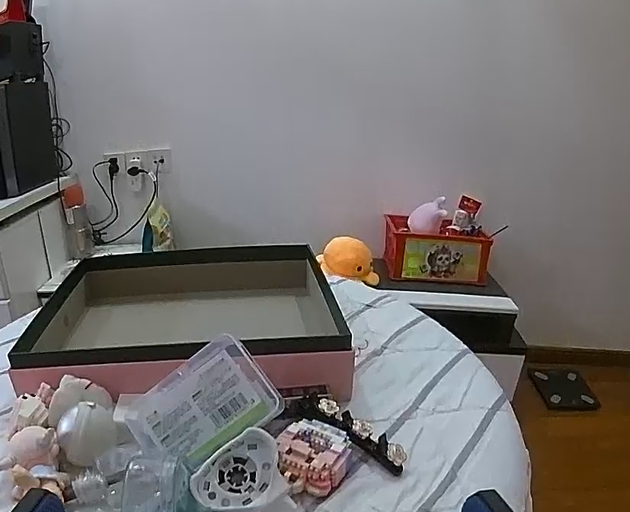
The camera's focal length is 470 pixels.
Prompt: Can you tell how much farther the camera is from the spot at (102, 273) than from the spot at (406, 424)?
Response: About 0.6 ft further away.

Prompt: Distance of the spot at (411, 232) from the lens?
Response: The camera is 4.7 ft from the spot at (411, 232).

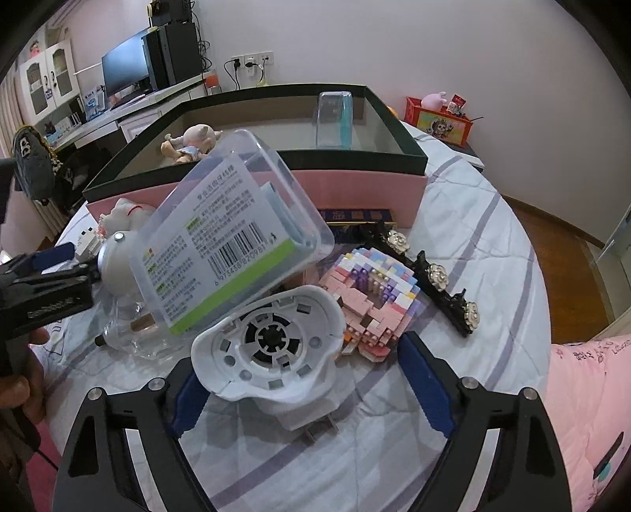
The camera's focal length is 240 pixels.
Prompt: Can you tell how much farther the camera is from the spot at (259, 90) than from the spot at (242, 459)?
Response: About 0.6 ft further away.

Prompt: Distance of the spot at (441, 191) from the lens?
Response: The camera is 0.6 ft from the spot at (441, 191).

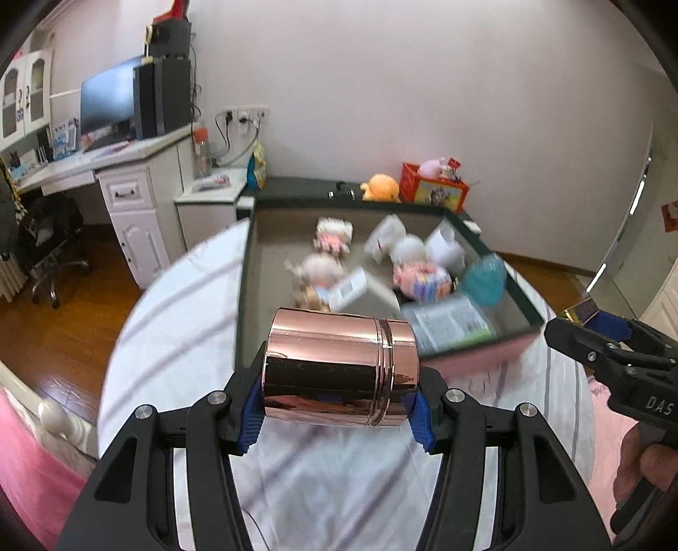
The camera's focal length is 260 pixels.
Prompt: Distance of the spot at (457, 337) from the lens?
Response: The camera is 0.7 ft from the spot at (457, 337).

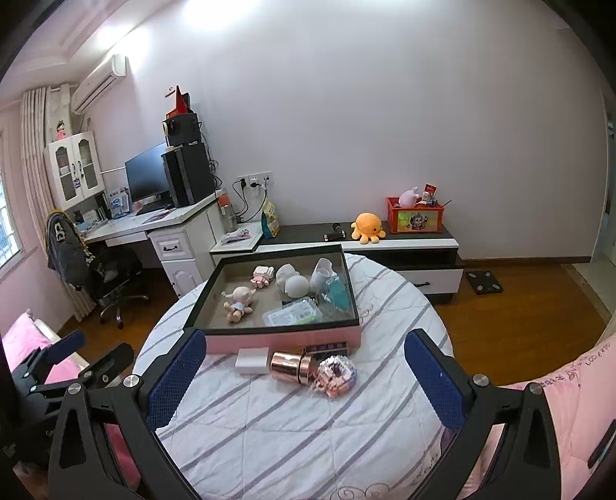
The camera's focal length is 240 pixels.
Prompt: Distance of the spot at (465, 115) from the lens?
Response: The camera is 3.4 ft from the spot at (465, 115).

